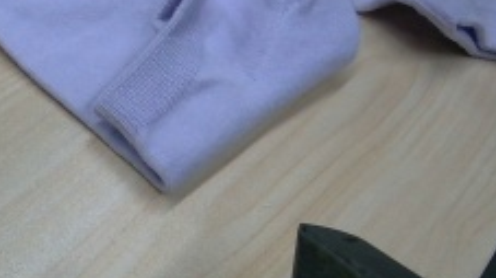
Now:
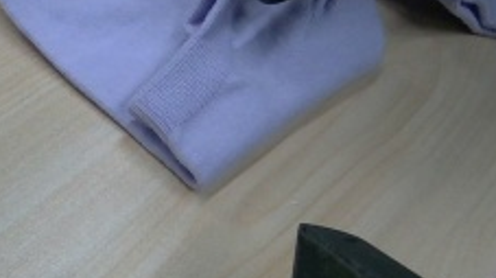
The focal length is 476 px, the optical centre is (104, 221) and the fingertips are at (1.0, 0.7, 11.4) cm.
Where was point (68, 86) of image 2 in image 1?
[34, 86]
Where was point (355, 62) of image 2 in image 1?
[329, 57]
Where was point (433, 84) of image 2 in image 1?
[411, 80]
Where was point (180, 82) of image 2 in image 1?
[147, 80]
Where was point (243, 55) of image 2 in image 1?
[213, 51]
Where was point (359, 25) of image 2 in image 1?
[334, 17]
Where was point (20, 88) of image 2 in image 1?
out of view
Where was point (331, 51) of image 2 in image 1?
[304, 46]
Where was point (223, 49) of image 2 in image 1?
[193, 45]
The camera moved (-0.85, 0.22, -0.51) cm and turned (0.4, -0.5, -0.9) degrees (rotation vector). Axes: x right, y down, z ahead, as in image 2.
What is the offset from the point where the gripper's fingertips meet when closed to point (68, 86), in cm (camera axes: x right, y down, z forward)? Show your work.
Same point in image 1: (34, 86)
Lens distortion: small
Corrected for the turn = (34, 86) rotated by (-0.4, 0.5, 0.9) degrees = (40, 89)
Disparity in x = 40 − 68 = -28 px
Pixels from centre = 40 − 104 = -64 px
Depth = (focal length × move right − pixels from centre × move ahead) ÷ disparity = (476 × (-0.85) − (-64) × (-0.51)) ÷ (-28) = (-404.6 − 32.64) ÷ (-28) = -437.24 ÷ (-28) = 15.6 cm
Right of the camera = (x − centre x) × depth ÷ focal length = (68 − 104) × 15.6 ÷ 476 = -1.2 cm
Down from the camera = (y − centre y) × depth ÷ focal length = (86 − 221) × 15.6 ÷ 476 = -4.4 cm
Offset = (right, down, depth) − fingertips = (-1.2, -4.4, 15.6) − (1.0, 0.7, 11.4) = (-2.2, -5.1, 4.2) cm
Between the fingers? no
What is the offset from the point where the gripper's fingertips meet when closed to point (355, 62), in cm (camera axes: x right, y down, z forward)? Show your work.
Same point in image 1: (329, 57)
Lens distortion: small
Corrected for the turn = (329, 57) rotated by (-0.4, 0.5, 0.9) degrees = (336, 64)
Disparity in x = 336 − 355 = -19 px
Pixels from centre = 336 − 104 = 232 px
Depth = (focal length × move right − pixels from centre × move ahead) ÷ disparity = (476 × (-0.85) − 232 × (-0.51)) ÷ (-19) = (-404.6 − (-118.32)) ÷ (-19) = -286.28 ÷ (-19) = 15.1 cm
Right of the camera = (x − centre x) × depth ÷ focal length = (355 − 104) × 15.1 ÷ 476 = 8.0 cm
Down from the camera = (y − centre y) × depth ÷ focal length = (62 − 221) × 15.1 ÷ 476 = -5.0 cm
Offset = (right, down, depth) − fingertips = (8.0, -5.0, 15.1) − (1.0, 0.7, 11.4) = (7.0, -5.7, 3.7) cm
Between the fingers? no
